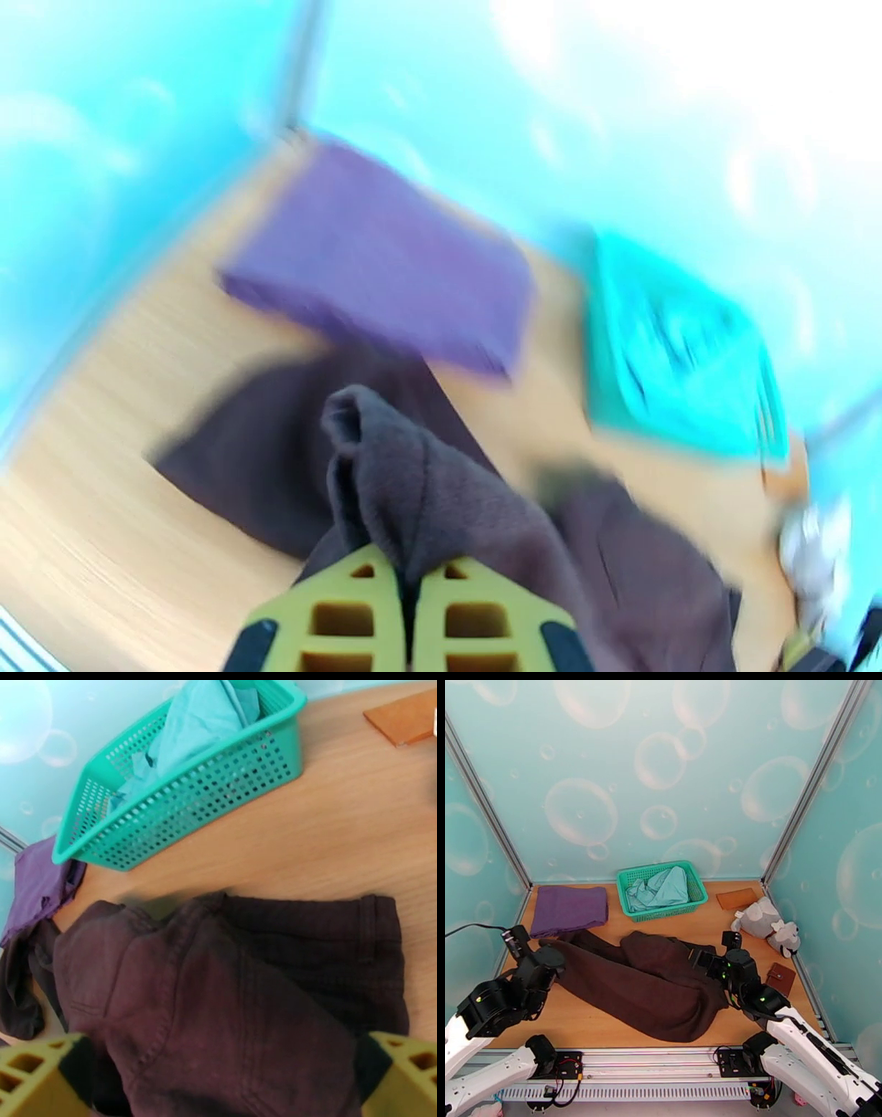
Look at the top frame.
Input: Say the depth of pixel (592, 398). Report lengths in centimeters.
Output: 49.6
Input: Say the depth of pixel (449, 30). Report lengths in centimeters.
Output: 50.1
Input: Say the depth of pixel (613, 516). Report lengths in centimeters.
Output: 39.7
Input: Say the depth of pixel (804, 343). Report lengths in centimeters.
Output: 58.8
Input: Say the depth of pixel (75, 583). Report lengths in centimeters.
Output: 24.8
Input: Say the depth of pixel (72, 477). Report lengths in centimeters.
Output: 29.4
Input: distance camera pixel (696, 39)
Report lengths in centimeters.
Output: 38.1
